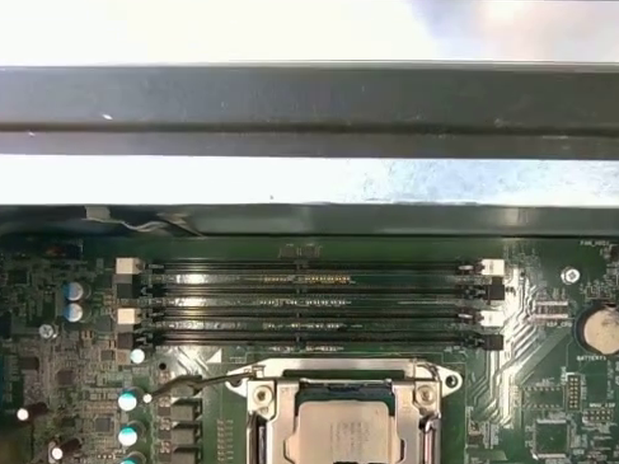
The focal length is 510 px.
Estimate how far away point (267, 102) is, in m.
0.07
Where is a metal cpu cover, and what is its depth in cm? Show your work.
Position in the image: (320, 412)
Endpoints: (248, 439), (439, 439)
Size in the image = 439 - 248 = 191 px
Physical size: about 8.1 cm
Depth = focal length * physical size / size in the image = 510 * 8.1 / 191 = 21.6 cm
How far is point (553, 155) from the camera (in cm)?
7.1
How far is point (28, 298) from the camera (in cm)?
21.8
